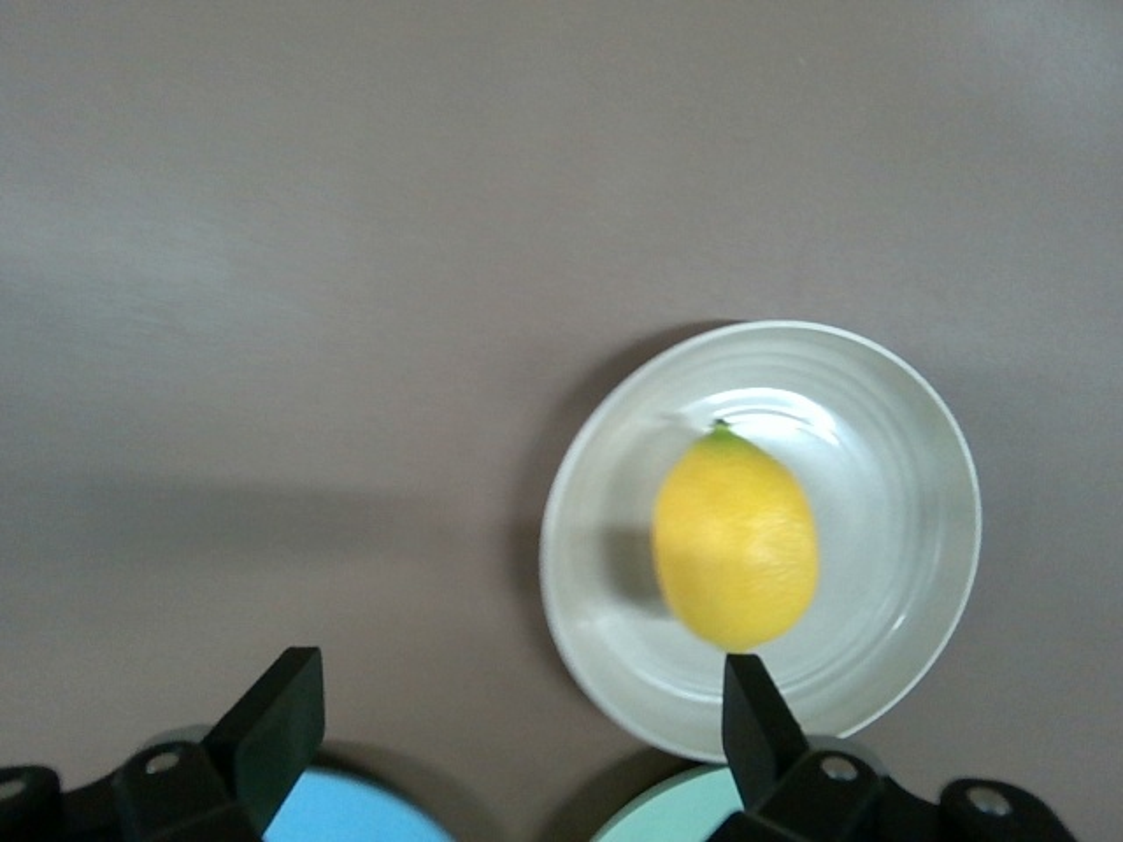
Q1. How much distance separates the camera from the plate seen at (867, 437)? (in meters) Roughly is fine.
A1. Maybe 0.30 meters.

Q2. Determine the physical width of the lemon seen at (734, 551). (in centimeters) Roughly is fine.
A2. Approximately 7 centimeters.

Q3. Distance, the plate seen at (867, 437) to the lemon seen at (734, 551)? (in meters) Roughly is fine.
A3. Around 0.10 meters, point to point.

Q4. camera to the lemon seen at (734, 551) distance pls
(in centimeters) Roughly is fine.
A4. Estimated at 24 centimeters.

